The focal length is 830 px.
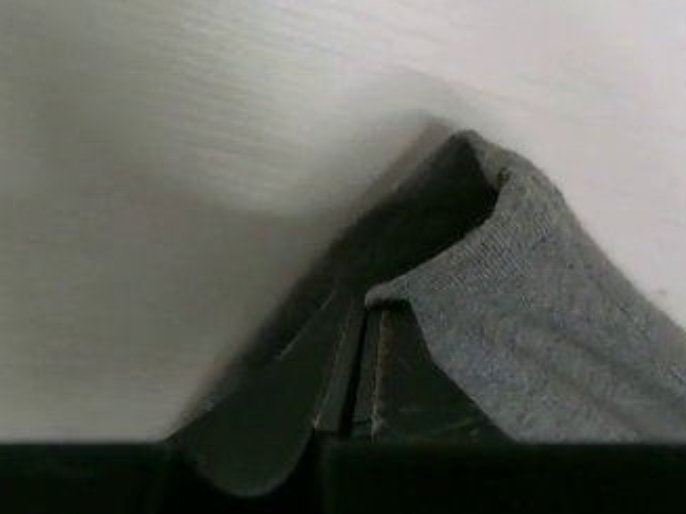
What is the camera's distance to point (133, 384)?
175 millimetres

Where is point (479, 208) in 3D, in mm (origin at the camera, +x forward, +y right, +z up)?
(173, 29, 10)

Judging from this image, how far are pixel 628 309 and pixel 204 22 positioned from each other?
116 millimetres

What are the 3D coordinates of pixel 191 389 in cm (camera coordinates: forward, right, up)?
(17.9, -3.2, -2.8)

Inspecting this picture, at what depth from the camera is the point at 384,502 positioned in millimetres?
34

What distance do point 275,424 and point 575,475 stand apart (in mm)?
57

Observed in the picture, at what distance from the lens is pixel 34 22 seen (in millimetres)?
137

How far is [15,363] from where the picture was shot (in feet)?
0.545

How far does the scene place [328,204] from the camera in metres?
0.166

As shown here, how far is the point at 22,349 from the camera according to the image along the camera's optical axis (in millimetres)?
165

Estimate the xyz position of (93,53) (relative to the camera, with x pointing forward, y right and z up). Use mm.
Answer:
(141, -42, 35)

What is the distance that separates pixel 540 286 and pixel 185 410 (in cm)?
8.1

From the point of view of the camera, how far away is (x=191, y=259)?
0.165m

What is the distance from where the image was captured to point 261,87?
15.1 centimetres

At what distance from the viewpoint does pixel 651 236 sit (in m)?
0.191

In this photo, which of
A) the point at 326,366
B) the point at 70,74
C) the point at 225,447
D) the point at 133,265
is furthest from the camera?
the point at 133,265

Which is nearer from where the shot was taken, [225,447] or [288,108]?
[225,447]

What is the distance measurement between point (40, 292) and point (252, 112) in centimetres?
5.3

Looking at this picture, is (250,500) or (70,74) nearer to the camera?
(250,500)

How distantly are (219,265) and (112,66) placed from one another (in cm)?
4.5

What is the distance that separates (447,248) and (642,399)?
72 millimetres

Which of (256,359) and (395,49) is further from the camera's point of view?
(256,359)

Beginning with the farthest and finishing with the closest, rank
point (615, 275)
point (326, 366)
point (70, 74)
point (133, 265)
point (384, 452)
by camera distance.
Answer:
point (615, 275), point (133, 265), point (70, 74), point (326, 366), point (384, 452)
